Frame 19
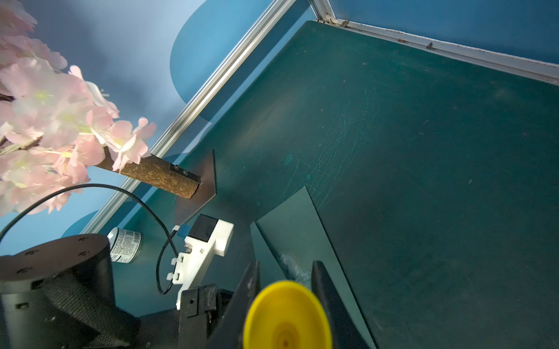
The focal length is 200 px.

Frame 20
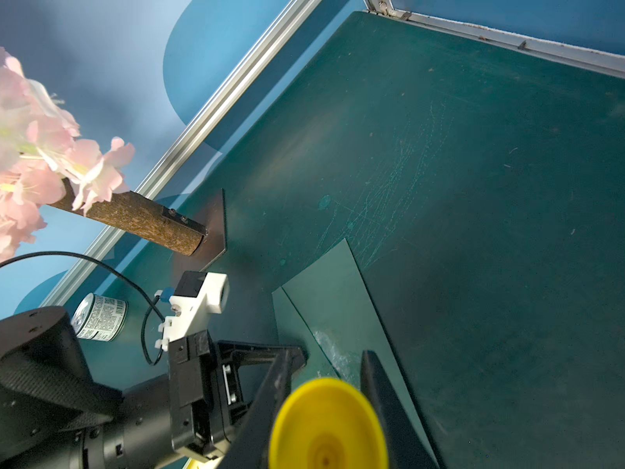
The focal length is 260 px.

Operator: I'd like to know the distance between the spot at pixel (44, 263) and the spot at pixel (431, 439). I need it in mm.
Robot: 860 millimetres.
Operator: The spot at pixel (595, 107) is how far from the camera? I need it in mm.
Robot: 192 millimetres.
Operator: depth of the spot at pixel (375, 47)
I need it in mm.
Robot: 387 millimetres.
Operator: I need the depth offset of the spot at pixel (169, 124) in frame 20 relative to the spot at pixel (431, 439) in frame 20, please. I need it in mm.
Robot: 383 millimetres.
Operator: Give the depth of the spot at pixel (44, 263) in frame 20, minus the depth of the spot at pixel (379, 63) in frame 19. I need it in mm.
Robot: 335 millimetres.
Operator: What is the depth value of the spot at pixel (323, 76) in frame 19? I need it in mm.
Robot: 376 millimetres.
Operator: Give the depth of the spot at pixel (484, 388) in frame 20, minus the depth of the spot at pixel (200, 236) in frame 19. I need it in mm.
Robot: -53 millimetres.
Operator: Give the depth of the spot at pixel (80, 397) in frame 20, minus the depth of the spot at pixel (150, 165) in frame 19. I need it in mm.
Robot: -221 millimetres.
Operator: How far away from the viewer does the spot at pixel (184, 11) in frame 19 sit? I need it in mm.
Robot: 480 millimetres.
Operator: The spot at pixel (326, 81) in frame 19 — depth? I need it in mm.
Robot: 363 millimetres.
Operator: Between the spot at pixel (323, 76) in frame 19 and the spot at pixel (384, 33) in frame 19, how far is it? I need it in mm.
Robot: 120 millimetres.
